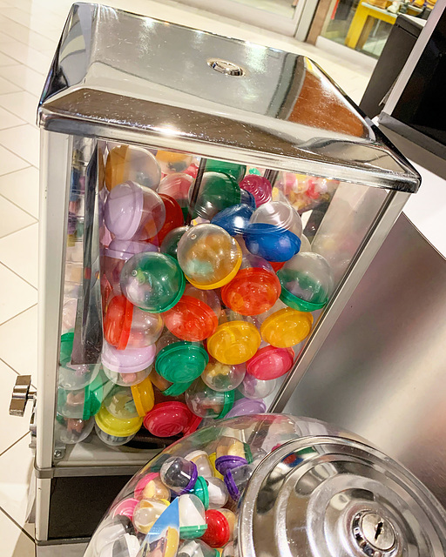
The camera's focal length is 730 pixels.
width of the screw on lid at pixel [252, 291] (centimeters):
4.8
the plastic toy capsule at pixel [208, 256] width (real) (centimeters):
5.1
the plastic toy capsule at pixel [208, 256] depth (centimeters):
56.0
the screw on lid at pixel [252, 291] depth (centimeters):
58.1
